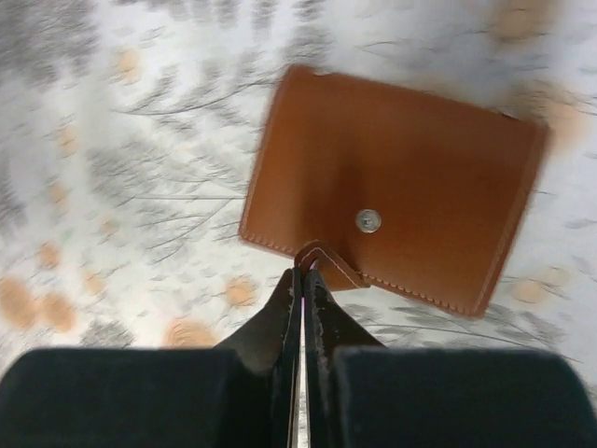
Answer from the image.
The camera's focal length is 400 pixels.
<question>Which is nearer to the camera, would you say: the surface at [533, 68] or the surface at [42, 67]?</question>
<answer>the surface at [533, 68]</answer>
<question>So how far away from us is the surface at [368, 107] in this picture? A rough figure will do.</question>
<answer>approximately 0.16 m</answer>
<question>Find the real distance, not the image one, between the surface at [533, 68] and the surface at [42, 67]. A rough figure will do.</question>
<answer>approximately 0.25 m</answer>
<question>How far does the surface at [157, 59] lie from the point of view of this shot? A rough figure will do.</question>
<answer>approximately 0.20 m</answer>
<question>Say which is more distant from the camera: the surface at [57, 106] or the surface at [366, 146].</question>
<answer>the surface at [57, 106]</answer>
